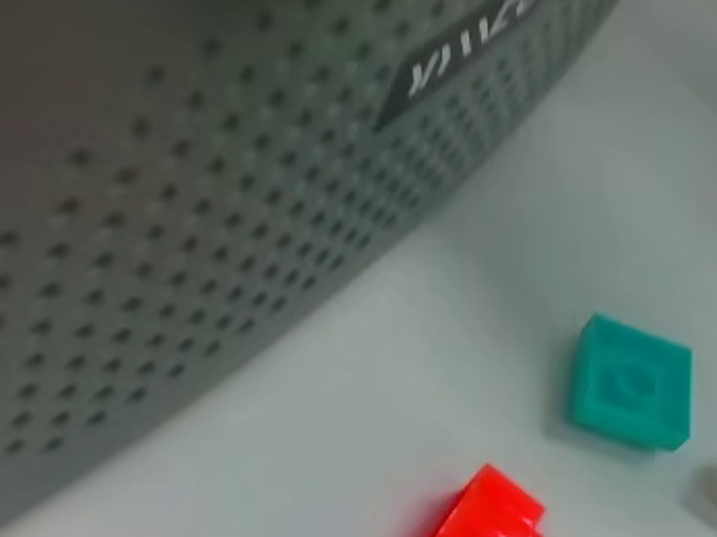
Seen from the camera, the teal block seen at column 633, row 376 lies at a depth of 348 mm.
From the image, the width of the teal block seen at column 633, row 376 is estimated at 34 mm.
